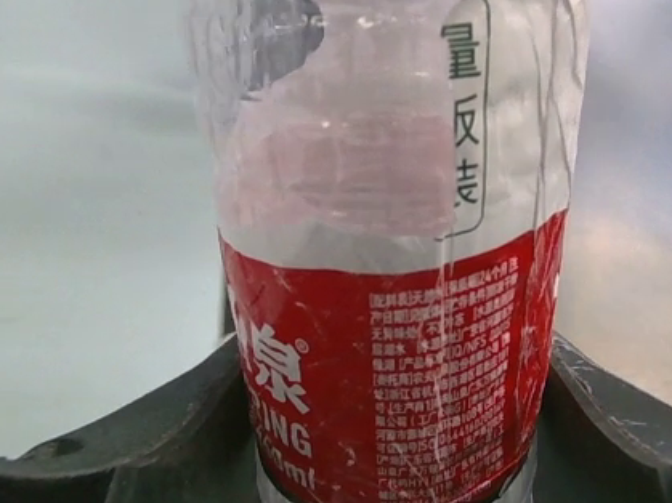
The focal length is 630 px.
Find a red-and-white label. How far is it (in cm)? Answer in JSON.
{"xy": [395, 385], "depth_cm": 8.3}
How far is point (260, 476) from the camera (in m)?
0.11
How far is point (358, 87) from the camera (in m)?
0.07
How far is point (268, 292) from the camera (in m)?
0.08
